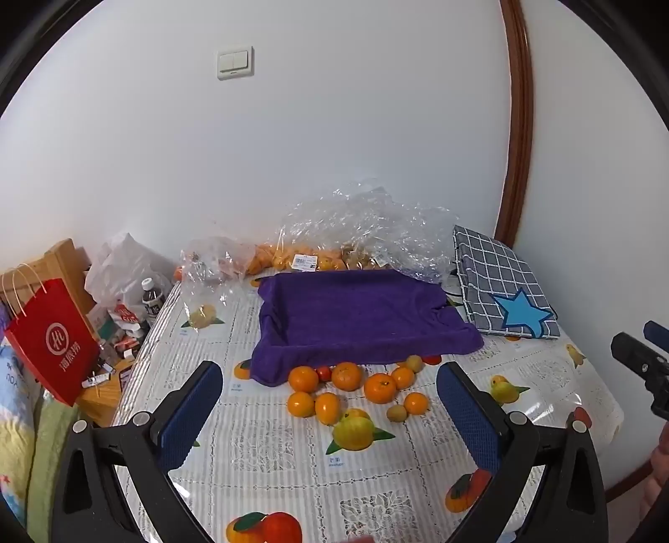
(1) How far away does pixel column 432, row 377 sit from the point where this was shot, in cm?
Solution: 35.6 cm
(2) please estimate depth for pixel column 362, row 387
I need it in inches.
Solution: 13.6 in
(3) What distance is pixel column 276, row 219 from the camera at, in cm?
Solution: 64.7 cm
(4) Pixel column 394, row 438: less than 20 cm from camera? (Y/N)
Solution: N
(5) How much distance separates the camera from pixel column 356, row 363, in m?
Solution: 0.375 m
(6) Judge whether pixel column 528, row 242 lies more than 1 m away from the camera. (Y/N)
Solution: N
